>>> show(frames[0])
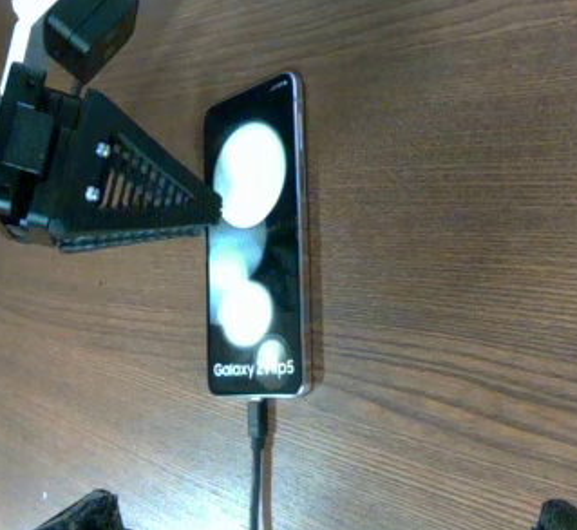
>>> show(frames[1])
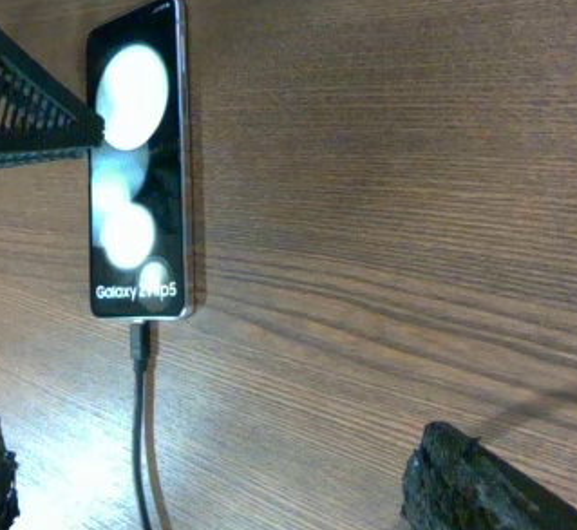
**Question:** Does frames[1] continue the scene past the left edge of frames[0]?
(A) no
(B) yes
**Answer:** A

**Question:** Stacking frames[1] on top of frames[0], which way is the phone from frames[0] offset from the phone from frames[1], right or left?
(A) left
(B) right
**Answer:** B

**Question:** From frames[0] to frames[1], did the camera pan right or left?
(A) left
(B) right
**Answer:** B

